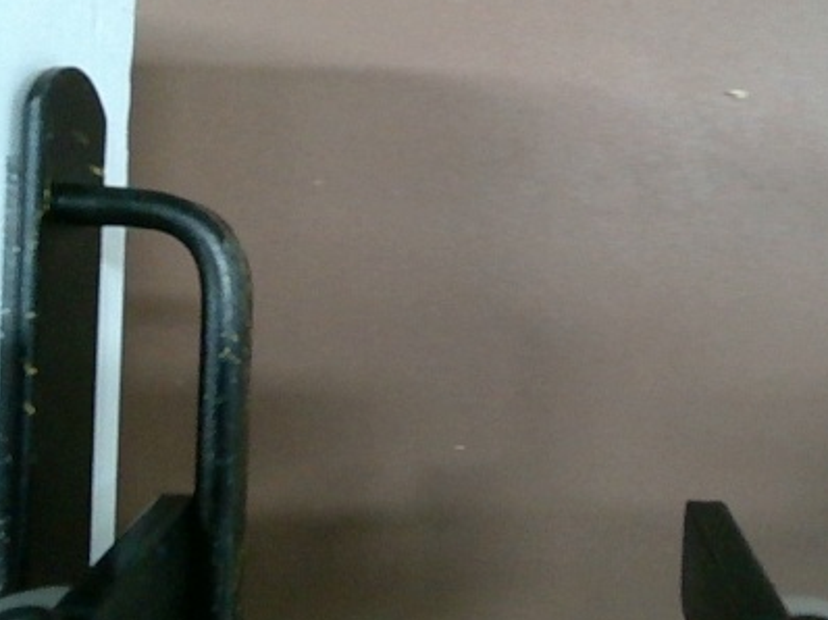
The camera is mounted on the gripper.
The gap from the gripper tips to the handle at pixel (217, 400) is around 5.8 centimeters.
